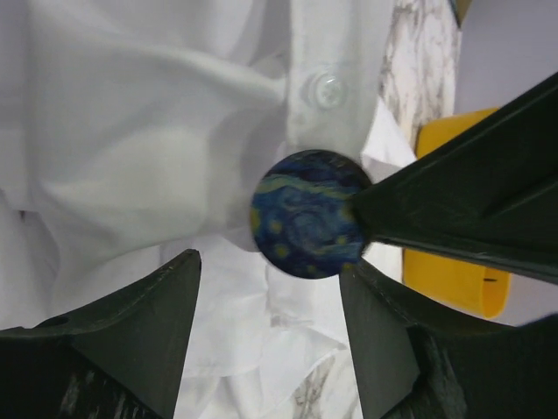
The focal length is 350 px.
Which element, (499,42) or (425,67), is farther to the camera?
(499,42)

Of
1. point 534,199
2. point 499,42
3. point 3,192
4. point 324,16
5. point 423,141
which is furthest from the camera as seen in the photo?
point 499,42

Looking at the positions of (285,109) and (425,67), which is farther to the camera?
(425,67)

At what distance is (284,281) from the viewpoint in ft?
0.89

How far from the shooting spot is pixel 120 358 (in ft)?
0.25

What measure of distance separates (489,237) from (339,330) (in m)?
0.33

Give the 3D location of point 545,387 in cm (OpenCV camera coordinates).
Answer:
(2.9, 1.9, 3.7)

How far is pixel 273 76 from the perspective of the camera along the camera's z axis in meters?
0.12

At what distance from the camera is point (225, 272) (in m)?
0.23

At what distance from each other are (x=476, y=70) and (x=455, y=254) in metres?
0.72

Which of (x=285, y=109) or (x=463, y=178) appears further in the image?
(x=285, y=109)

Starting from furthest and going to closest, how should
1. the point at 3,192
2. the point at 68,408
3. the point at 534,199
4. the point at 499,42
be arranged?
the point at 499,42 → the point at 3,192 → the point at 534,199 → the point at 68,408

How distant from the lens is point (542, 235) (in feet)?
0.29

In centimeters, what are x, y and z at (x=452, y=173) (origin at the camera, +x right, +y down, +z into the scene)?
(4.9, -1.0, 9.7)

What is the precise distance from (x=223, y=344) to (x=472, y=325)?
8.05 inches

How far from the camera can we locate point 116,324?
76 millimetres

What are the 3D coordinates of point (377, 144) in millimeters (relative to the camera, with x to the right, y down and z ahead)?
(105, -69, 365)

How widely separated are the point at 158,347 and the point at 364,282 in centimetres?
6.4

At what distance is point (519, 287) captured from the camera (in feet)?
1.89

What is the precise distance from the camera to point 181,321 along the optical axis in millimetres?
122

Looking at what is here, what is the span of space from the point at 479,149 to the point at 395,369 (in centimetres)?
6.4

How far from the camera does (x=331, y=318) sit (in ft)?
1.24

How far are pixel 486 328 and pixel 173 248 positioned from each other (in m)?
0.16
